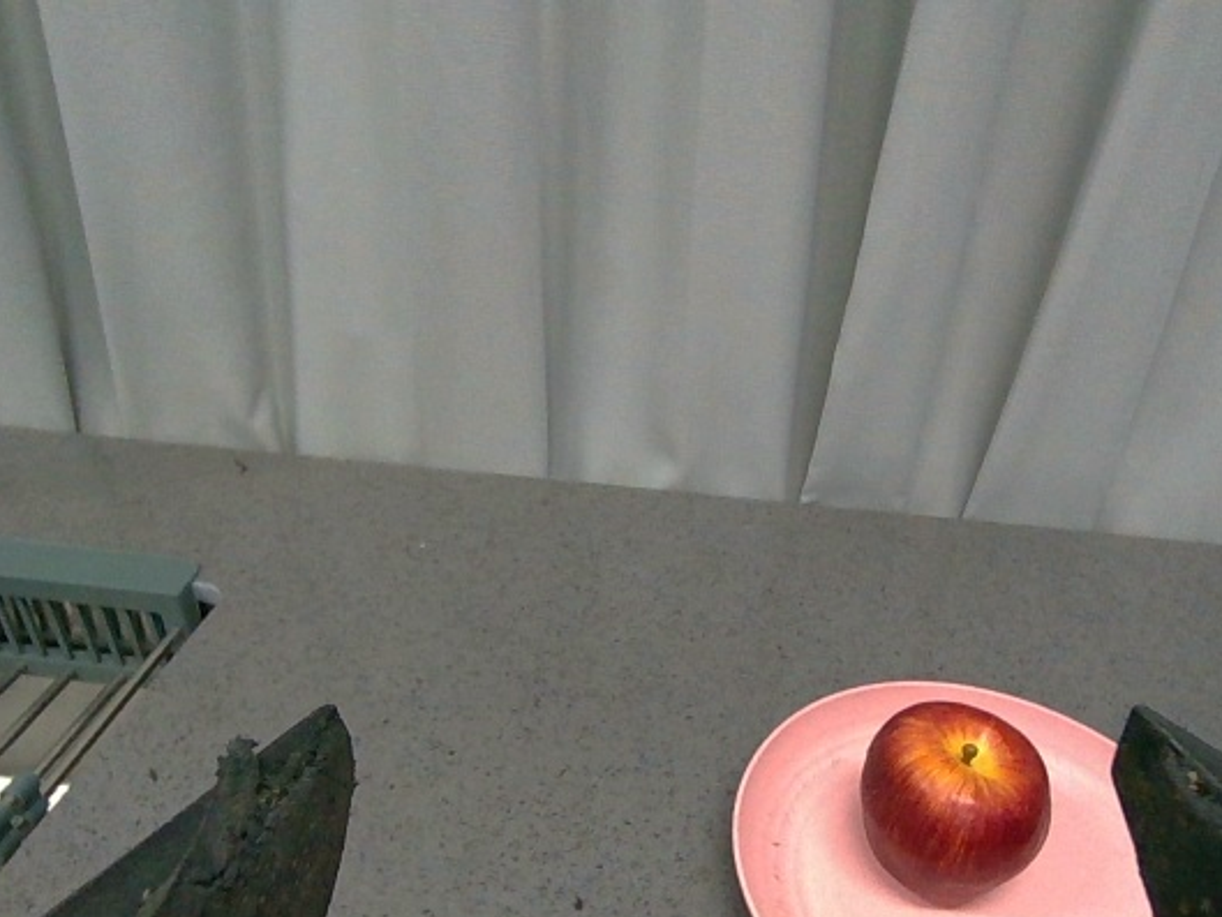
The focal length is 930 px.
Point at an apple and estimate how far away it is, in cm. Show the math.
Position in the image: (957, 798)
Endpoints: (883, 867), (1020, 730)
Span in pixels = √((1020 − 883)² + (867 − 730)²) = 194 px
True span ≈ 8.5 cm
Distance from the camera = focal length × true span / span in pixels = 930 × 8.5 / 194 = 40.7 cm
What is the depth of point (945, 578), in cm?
64.8
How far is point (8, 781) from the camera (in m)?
0.487
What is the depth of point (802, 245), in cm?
61.7
